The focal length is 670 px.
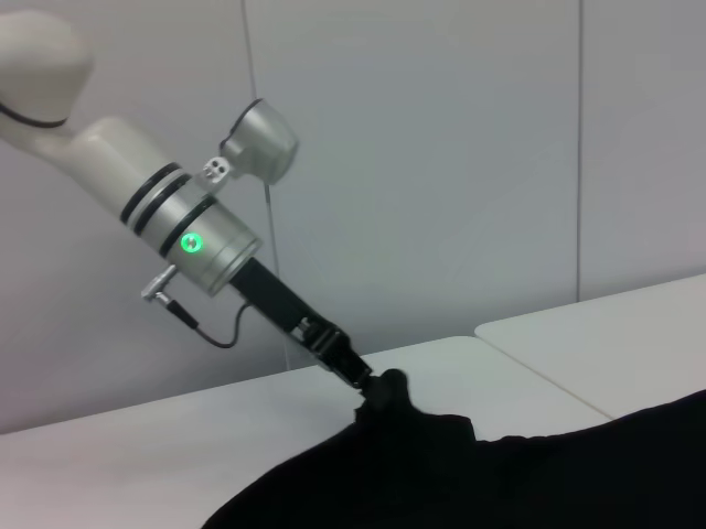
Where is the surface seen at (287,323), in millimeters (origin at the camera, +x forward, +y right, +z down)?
(454, -49, 39)

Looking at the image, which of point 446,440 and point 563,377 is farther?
point 563,377

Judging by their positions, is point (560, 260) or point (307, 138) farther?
point (560, 260)

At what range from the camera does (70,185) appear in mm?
687

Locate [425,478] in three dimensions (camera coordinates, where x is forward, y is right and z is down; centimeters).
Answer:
(50.1, 4.9, 15.8)

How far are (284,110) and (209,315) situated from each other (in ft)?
0.82

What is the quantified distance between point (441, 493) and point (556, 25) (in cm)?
57.1

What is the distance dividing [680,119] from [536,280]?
278mm

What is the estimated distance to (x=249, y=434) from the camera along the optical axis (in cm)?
62.2

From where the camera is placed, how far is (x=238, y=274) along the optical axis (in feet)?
1.46

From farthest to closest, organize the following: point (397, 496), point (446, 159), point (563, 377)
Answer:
point (446, 159), point (563, 377), point (397, 496)

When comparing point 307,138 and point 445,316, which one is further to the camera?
point 445,316

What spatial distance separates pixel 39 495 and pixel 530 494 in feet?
1.28

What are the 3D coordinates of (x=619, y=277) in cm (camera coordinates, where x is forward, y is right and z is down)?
(92.0, 35.5, 1.4)

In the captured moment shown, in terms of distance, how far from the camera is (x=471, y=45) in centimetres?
77.2

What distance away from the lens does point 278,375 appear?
0.75 m

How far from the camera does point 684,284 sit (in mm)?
908

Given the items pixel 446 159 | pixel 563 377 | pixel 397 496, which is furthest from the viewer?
pixel 446 159

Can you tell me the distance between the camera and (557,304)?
0.90 metres

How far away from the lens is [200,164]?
2.384ft

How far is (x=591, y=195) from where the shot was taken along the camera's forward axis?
0.87 meters

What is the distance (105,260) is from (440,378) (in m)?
0.38

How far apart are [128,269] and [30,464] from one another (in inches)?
8.65
